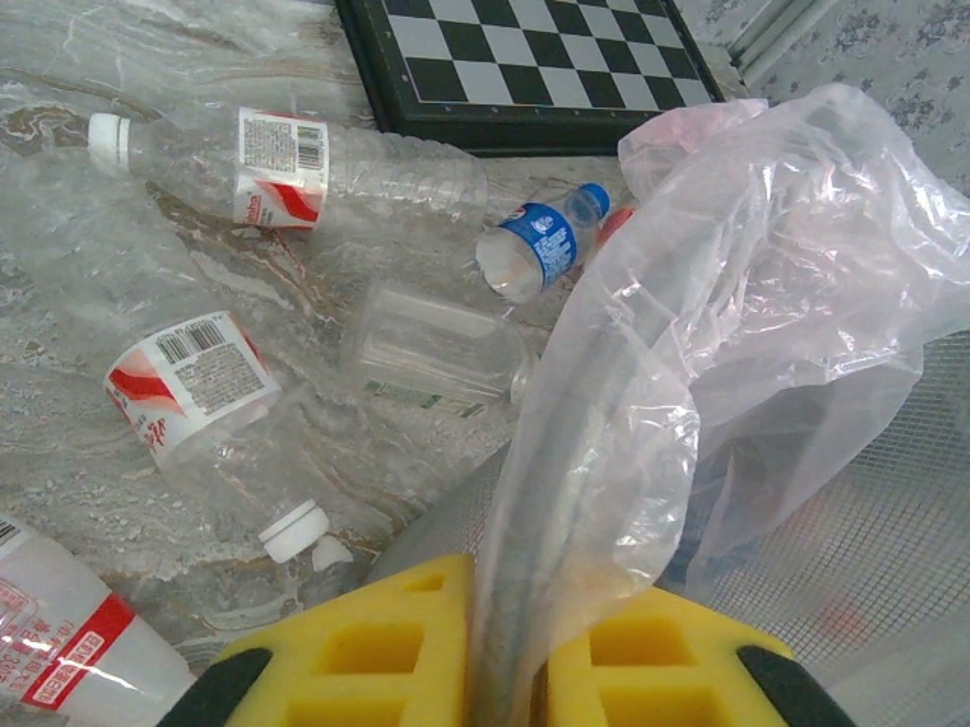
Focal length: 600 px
gripper aperture needed for the red-and-white barcoded label near (284, 150)?
1. 1.3 in
2. 0.9 in
3. 1.9 in
4. 2.7 in
3
How much jaw opening does the blue-capped bottle near (547, 235) require?
1. 1.4 in
2. 2.1 in
2
Of the blue cap and the red-and-white barcoded label near (284, 150), which sits deeper in the scene?
1. the red-and-white barcoded label
2. the blue cap
2
The white-capped bottle near (153, 288) is how far from the blue cap near (594, 190)?
1. 12.2 in
2. 17.4 in
1
